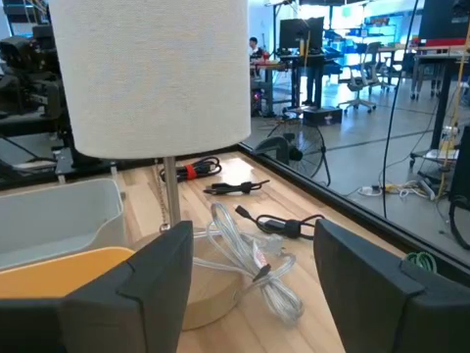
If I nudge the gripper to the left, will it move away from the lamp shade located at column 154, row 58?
No

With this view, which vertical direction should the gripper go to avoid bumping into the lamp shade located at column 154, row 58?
Down

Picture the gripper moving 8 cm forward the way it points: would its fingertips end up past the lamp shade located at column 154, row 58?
No

